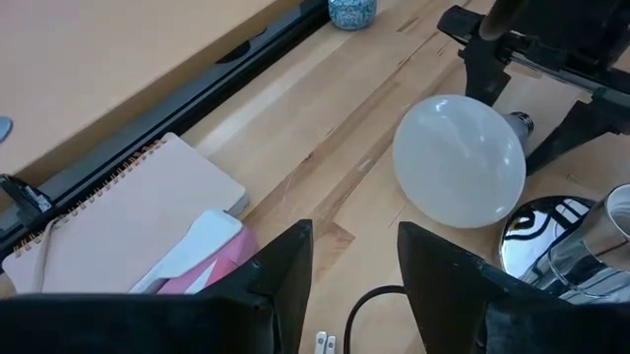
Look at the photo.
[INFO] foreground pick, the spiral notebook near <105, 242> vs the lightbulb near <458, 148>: lightbulb
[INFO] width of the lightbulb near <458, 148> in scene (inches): 3
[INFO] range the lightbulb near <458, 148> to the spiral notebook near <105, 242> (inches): 11
